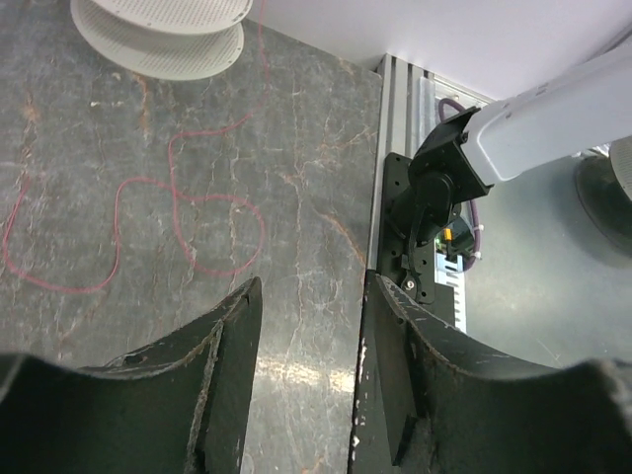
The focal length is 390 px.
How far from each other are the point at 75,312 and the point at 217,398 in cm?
29.3

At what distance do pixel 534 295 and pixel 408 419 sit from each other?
0.489 meters

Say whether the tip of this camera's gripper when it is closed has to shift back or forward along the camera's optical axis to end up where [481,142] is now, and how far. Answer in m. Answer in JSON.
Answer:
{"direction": "forward", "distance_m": 0.172}

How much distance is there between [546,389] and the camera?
0.133ft

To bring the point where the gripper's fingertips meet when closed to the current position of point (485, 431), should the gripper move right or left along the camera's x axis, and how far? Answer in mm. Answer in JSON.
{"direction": "right", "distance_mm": 26}

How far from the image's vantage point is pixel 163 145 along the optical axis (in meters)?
0.409

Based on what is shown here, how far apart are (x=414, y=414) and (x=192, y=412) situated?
0.047m

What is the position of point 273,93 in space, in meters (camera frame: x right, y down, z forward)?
(-0.063, -0.186, 0.497)

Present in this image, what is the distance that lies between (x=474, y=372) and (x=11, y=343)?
352 millimetres

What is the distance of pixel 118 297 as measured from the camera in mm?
331

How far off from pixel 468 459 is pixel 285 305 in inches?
12.88

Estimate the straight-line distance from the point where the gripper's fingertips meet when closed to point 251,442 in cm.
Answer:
23.4

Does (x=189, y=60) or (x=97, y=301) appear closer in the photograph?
(x=97, y=301)

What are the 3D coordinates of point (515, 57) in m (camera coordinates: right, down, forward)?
(0.304, -0.282, 0.601)

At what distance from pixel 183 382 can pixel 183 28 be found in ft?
1.418

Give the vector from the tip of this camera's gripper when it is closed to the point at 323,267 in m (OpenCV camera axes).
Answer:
(0.004, 0.012, 0.265)

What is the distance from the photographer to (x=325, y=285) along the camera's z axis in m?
0.405

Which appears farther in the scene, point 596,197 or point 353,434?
point 596,197

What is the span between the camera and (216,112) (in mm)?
452

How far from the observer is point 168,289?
34.9 cm

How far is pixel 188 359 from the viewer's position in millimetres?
75

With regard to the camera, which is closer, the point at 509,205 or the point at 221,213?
the point at 221,213

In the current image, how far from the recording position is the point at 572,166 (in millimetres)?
669

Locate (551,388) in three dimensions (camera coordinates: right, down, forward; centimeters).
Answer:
(2.4, 1.6, 4.0)

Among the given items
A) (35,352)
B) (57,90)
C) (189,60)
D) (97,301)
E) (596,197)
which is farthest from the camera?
(596,197)

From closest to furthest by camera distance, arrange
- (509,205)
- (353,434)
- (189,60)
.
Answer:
(353,434) → (189,60) → (509,205)

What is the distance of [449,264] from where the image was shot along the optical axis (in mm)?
477
